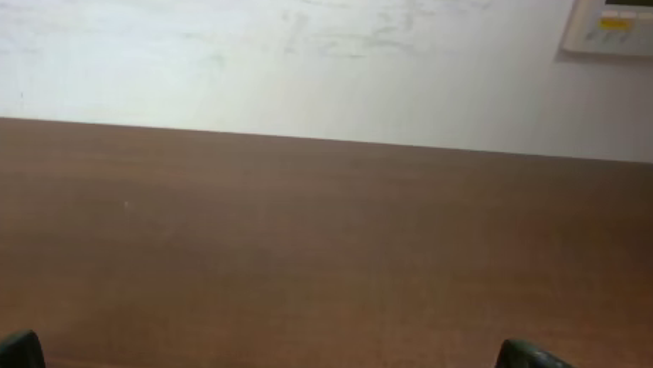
[request] Tell me the distance from the camera to the spot at pixel column 425, row 138. [cm]
[reply] approx. 64.6 cm
[request] From where this photo was taken, how far away is the spot at pixel column 568, row 60 in cm?
[reply] approx. 60.7 cm
[request] Work out how far the spot at pixel column 222, row 185 is from the camera's viewpoint. [cm]
[reply] approx. 49.7 cm
[request] Estimate the camera's range to the spot at pixel column 408, row 134. [cm]
[reply] approx. 64.0 cm
[request] Give me the depth of the spot at pixel column 242, row 22. [cm]
[reply] approx. 55.5 cm
[request] How far is the spot at pixel column 516, row 320 from me, looking through this camera in cm?
[reply] approx. 36.9 cm
